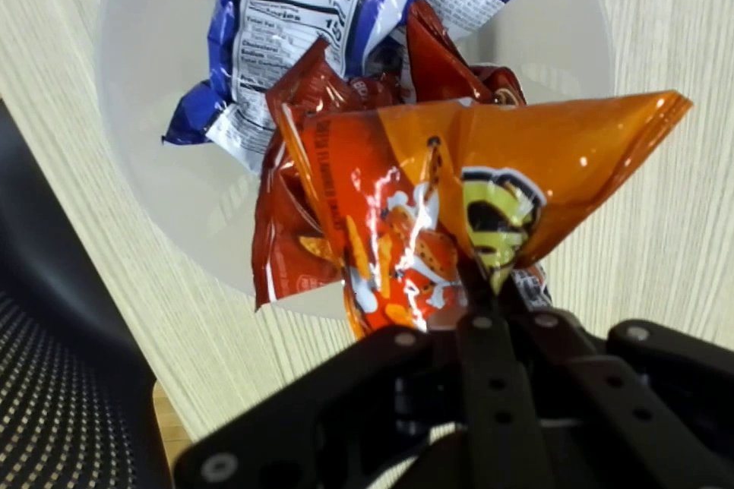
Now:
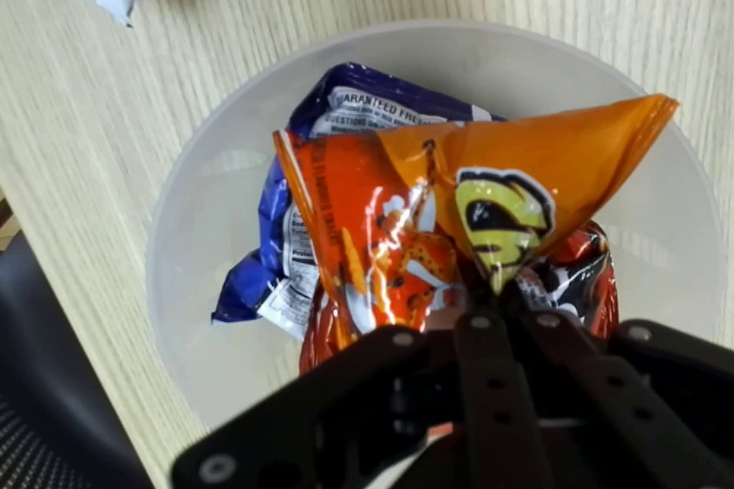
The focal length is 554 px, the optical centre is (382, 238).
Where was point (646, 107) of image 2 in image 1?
moved
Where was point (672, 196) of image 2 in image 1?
[582, 17]
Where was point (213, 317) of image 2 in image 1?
[163, 139]
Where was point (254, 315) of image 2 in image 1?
[203, 139]
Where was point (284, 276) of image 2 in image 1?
[232, 100]
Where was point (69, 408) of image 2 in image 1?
[53, 287]
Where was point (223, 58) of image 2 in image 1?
out of view
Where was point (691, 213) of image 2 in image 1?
[596, 31]
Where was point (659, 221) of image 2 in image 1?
[573, 47]
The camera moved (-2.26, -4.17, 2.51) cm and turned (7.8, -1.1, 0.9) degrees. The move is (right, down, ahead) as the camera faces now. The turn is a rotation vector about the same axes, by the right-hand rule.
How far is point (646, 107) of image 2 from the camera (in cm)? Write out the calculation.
In image 1: it moved, so can't triangulate
Estimated depth ≈ 13.7 cm
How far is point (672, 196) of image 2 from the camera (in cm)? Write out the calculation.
In image 1: (582, 17)
Lens distortion: small
Without the rotation = (582, 17) rotated by (-7.8, 1.1, -0.9) degrees = (582, 96)
Parallax in y = 96 - 196 = -100 px
Pixels from centre = 96 - 238 = -142 px
Depth = (focal length × move down - pixels from centre × move ahead) / parallax = (554 × (-4.17) - (-142) × 2.51) / (-100) = (-2310.18 - (-356.42)) / (-100) = -1953.76 / (-100) = 19.5 cm
